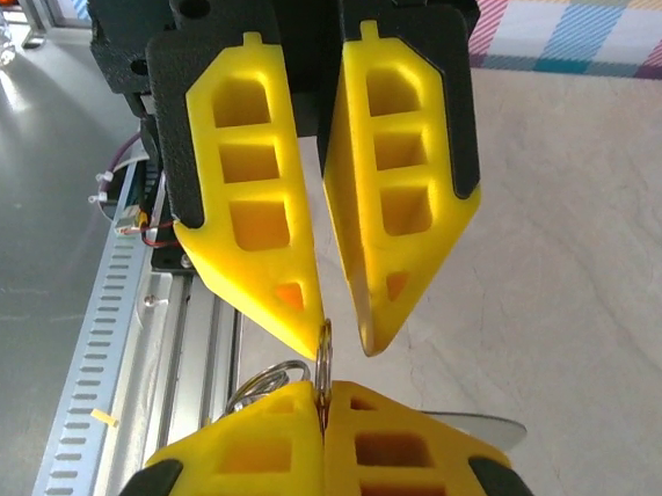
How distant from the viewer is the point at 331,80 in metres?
0.105

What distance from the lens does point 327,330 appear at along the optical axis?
0.289 ft

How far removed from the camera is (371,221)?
88 millimetres

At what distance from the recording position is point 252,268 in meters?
0.085

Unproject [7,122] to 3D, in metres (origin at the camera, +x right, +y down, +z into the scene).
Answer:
(-0.372, -0.145, 0.504)

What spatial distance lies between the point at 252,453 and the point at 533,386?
39.0cm

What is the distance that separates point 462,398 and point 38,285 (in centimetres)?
38.6

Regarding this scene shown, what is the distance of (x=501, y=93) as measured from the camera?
0.635 m

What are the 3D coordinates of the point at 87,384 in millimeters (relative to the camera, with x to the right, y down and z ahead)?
(-196, 110, 360)

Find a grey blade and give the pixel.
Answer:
[479,428]

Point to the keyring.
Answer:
(324, 360)

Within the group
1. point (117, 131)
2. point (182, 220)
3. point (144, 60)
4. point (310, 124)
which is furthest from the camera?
point (117, 131)

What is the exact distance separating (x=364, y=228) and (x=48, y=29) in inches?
28.27

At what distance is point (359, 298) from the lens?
97 millimetres

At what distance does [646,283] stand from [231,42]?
1.733ft

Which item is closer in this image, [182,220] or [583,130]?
[182,220]

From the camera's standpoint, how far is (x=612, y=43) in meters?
0.707

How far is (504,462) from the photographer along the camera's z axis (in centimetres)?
6.4

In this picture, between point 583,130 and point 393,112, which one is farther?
point 583,130
